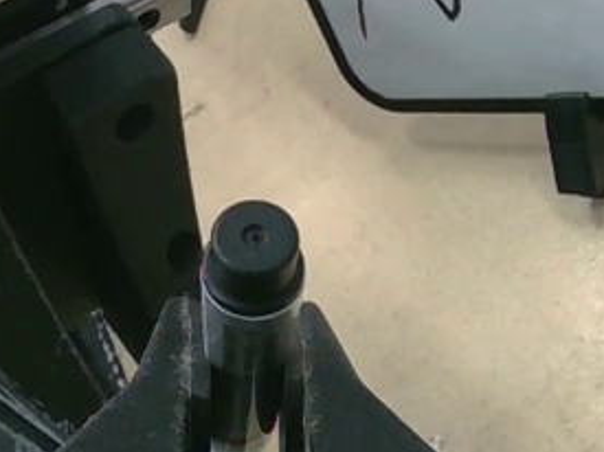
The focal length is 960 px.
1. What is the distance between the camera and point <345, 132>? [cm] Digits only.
38.6
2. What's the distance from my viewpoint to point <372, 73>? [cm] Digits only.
33.5
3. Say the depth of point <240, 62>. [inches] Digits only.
18.0
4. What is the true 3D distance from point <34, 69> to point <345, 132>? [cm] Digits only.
23.8
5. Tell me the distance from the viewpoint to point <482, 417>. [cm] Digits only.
28.7
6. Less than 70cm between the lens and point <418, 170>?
yes
